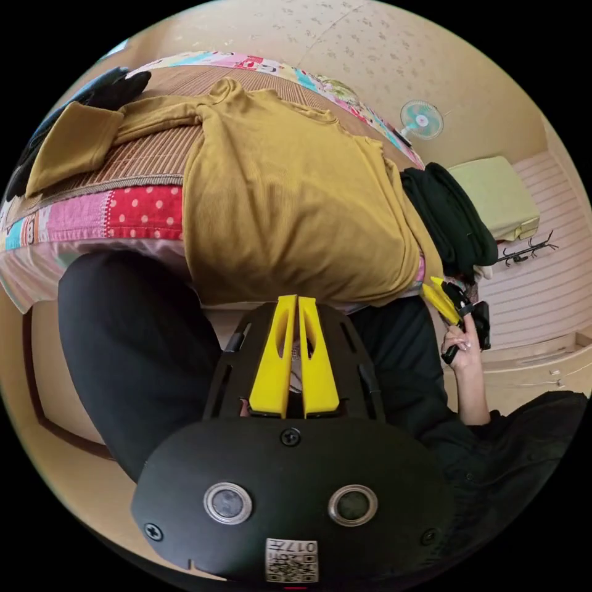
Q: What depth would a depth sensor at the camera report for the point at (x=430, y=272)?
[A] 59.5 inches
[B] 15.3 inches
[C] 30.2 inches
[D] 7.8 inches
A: [B]
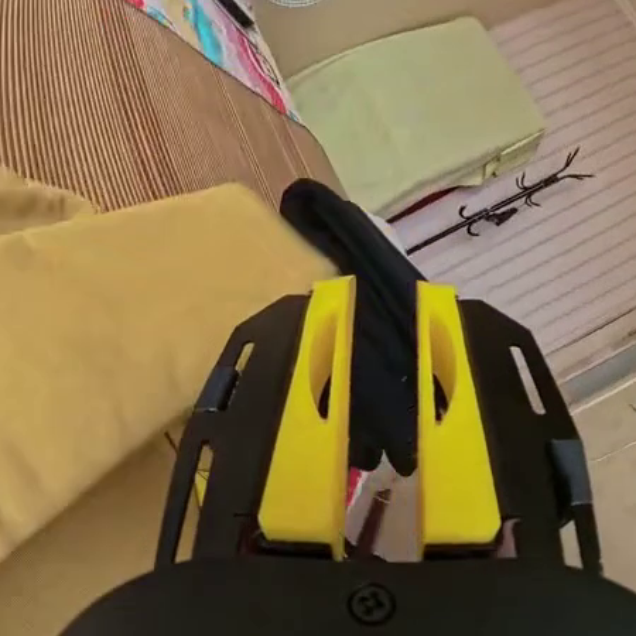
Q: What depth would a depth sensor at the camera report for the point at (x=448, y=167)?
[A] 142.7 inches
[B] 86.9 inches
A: [B]
